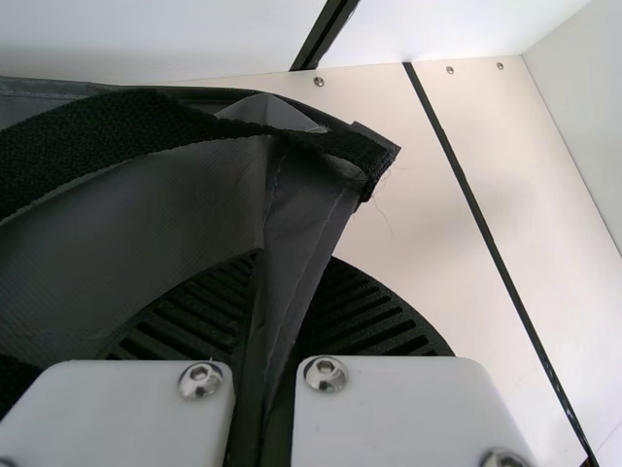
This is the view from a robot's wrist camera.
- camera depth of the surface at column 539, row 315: 53.5 cm
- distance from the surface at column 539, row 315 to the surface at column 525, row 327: 3.8 cm
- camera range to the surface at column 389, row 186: 48.6 cm
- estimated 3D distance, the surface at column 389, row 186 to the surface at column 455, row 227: 11.2 cm
